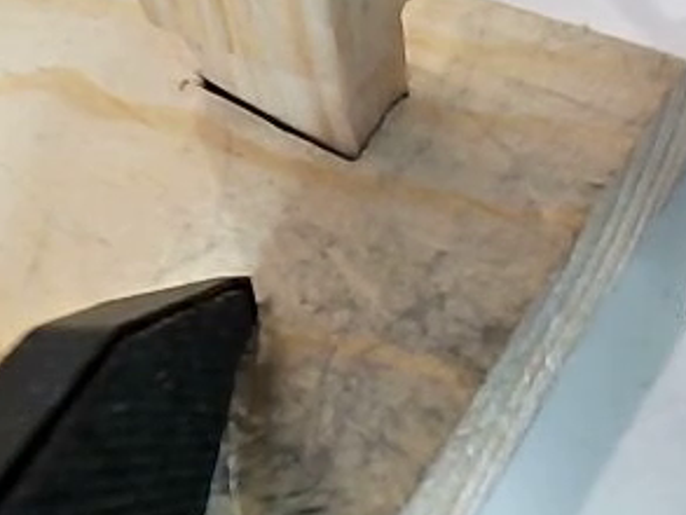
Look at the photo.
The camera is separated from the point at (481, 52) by 11.4cm.
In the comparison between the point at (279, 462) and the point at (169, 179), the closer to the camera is the point at (279, 462).
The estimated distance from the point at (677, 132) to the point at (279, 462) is 7.6cm.
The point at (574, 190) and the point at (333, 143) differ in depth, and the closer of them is the point at (574, 190).
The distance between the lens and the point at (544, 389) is 11.2cm.
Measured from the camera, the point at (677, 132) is 10.4cm away.
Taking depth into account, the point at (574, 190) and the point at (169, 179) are 6.7cm apart.
